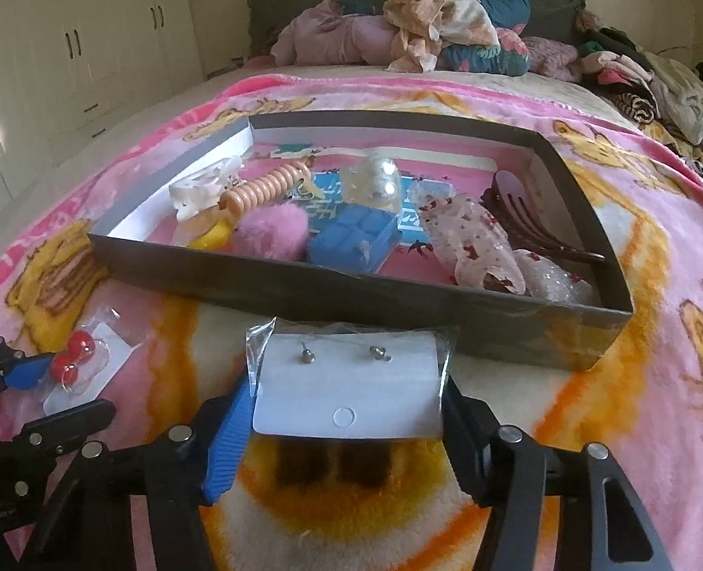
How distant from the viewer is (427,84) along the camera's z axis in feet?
1.728

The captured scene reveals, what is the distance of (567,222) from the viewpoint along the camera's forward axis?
0.166 meters

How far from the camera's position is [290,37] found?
1.230 metres

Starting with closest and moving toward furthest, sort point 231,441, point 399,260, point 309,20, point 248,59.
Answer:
point 231,441
point 399,260
point 309,20
point 248,59

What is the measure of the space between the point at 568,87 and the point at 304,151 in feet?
3.901

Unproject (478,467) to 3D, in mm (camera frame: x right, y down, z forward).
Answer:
(31, 45, 65)

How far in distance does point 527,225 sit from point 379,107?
35.2 cm

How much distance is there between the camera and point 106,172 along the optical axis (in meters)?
0.336

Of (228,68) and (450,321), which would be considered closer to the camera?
(450,321)

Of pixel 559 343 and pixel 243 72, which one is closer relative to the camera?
pixel 559 343

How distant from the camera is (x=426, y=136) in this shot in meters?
0.275

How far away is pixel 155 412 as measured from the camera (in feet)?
0.384

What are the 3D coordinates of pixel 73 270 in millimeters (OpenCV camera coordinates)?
(-230, -13, 192)

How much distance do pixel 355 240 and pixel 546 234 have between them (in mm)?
105

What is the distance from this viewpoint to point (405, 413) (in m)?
0.098

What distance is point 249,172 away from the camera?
10.86 inches

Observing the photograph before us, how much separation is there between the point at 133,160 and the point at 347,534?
504mm

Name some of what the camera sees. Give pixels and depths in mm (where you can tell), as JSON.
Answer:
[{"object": "blue box", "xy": [353, 244], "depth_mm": 144}, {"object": "coiled hair tie", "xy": [264, 187]}, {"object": "pink pompom", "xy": [272, 228], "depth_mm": 146}, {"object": "bed", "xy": [348, 181], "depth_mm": 180}, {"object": "dark tray", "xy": [348, 302], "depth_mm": 121}]
